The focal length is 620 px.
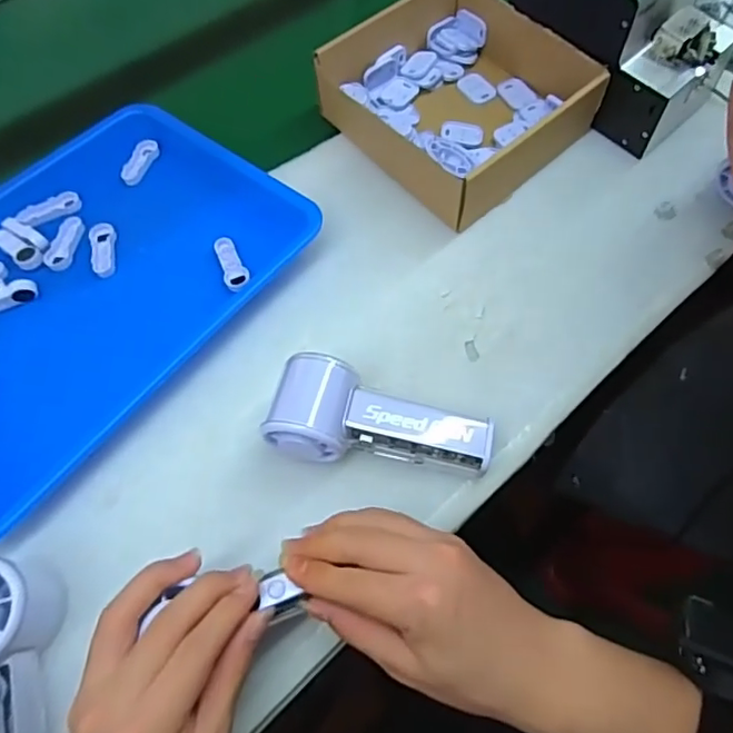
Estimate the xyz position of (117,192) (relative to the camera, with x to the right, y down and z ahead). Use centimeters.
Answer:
(-22.0, -15.6, 55.7)

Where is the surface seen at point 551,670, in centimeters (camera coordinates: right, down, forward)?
(10.3, 16.5, 35.2)

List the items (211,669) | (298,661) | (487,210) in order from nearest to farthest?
1. (211,669)
2. (298,661)
3. (487,210)

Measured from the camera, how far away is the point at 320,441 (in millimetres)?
417

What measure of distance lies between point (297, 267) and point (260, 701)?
0.31 metres

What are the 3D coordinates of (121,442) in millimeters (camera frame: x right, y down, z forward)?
(-171, 51, 460)

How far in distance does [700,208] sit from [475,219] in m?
0.21

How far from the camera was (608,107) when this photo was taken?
53.3 cm

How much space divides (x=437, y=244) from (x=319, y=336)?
0.13m

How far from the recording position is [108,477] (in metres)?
0.45

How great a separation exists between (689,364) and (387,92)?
38.9 centimetres

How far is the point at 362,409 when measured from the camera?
42.8cm

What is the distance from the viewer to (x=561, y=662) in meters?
0.35

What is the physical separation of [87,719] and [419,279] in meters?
0.35

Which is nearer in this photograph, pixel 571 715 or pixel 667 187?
pixel 571 715

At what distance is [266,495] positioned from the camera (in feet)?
1.51

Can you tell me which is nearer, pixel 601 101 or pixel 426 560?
pixel 426 560

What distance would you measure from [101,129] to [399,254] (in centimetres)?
29.8

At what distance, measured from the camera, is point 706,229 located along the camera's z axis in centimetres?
51.3

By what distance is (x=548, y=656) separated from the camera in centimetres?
35.5

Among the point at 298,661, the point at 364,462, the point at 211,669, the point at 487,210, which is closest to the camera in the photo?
the point at 211,669

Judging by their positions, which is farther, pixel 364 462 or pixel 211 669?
pixel 364 462

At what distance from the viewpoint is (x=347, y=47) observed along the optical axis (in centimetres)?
53.6
